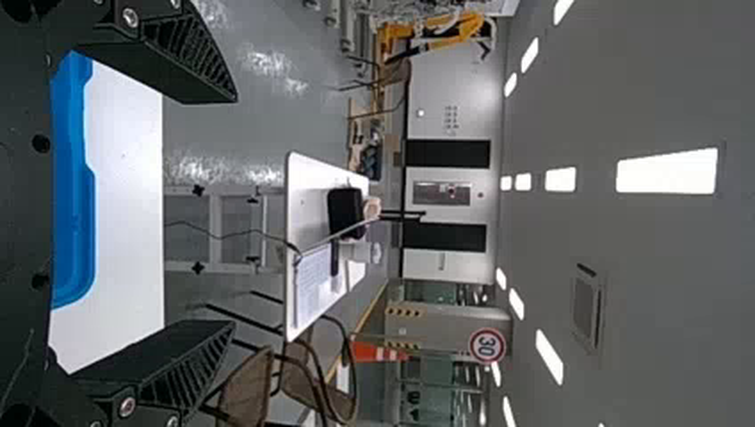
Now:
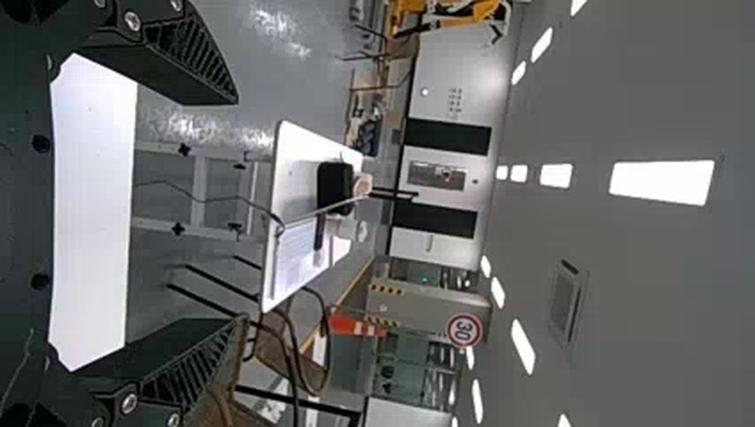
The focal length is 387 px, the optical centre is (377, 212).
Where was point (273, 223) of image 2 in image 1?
[290, 252]
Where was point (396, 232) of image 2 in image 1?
[407, 253]
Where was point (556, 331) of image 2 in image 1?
[581, 338]
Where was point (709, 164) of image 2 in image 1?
[713, 152]
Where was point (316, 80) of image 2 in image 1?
[315, 113]
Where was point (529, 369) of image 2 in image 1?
[559, 379]
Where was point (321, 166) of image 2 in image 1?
[330, 192]
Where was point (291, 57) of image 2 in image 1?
[289, 93]
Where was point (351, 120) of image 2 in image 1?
[352, 147]
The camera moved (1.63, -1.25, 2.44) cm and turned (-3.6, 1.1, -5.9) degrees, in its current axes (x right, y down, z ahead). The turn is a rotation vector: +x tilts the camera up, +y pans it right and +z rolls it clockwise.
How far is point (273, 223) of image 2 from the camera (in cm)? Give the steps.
Match in image 1: (290, 252)
Lens distortion: small
Corrected for the turn = (290, 252) rotated by (3.6, -1.1, 5.9) degrees = (280, 218)
Disparity in x = 280 - 273 = 7 px, too small to triangulate
Depth ≈ 115.1 cm
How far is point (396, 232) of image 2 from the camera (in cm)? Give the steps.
Match in image 1: (407, 253)
Lens distortion: small
Corrected for the turn = (407, 253) rotated by (3.6, -1.1, 5.9) degrees = (396, 231)
Disparity in y = 231 - 232 = -1 px, too small to triangulate
Depth ≈ 1002.4 cm
